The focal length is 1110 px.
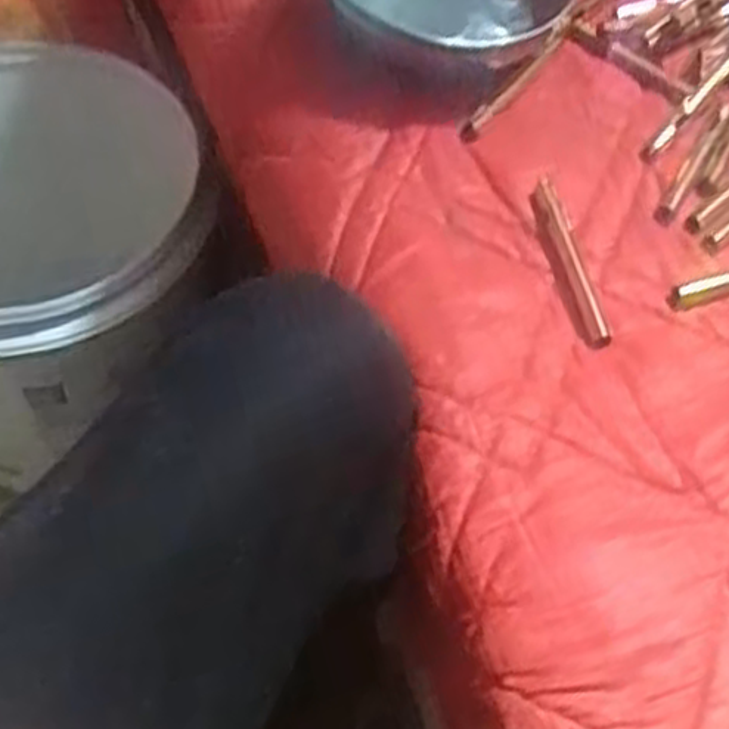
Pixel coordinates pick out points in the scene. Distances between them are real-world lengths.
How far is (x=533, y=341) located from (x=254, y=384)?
13.1 centimetres

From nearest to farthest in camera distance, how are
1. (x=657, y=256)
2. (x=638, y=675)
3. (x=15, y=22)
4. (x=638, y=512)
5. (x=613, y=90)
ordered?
(x=638, y=675) < (x=638, y=512) < (x=657, y=256) < (x=613, y=90) < (x=15, y=22)

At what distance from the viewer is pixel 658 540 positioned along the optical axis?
43.3 cm

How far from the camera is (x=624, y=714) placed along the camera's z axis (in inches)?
15.45

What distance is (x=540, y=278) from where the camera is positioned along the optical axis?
0.508 m

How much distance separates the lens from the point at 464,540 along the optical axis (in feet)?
1.416

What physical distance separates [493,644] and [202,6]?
40.8 centimetres

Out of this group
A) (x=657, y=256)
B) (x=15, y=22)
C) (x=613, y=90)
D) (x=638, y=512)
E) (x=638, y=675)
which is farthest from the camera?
(x=15, y=22)

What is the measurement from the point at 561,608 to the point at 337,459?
102mm

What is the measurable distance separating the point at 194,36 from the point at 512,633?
1.308 feet

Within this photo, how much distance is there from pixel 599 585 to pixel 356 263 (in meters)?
0.180

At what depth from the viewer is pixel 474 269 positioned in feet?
1.658

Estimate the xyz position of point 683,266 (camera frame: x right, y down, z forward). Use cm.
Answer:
(15.0, -4.6, 51.4)

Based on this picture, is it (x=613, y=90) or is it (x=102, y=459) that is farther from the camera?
(x=613, y=90)

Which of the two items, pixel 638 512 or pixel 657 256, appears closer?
pixel 638 512

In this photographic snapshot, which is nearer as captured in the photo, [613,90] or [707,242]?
[707,242]

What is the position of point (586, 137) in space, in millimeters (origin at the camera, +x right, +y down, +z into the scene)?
(113, -115, 559)

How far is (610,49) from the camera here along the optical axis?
58.3 centimetres

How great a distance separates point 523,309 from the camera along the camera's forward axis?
19.53 inches

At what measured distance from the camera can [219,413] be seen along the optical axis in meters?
0.424

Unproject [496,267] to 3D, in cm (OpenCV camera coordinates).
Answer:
(6.1, -4.4, 50.8)

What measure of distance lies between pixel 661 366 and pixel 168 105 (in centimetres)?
60.3

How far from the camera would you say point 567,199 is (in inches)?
21.01
